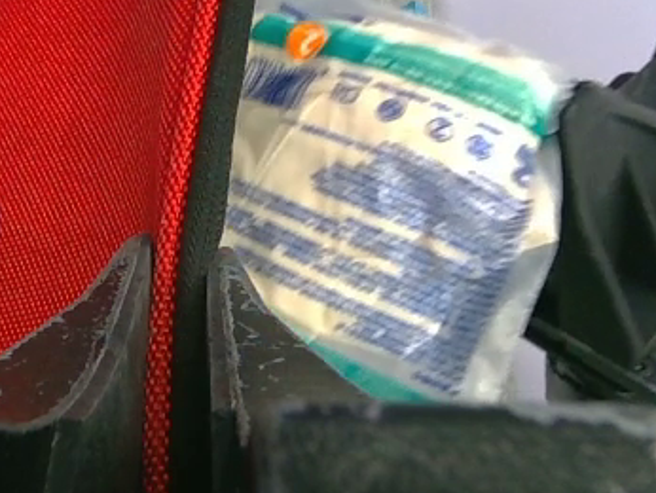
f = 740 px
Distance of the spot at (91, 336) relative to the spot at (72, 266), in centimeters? About 7 centimeters.
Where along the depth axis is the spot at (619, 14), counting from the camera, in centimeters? About 88 centimeters.
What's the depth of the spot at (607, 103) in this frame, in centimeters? About 17 centimeters.
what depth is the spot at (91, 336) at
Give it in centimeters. About 9 centimeters.
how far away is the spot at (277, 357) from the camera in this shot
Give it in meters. About 0.09 meters.
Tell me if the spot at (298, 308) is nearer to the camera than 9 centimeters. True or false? False.
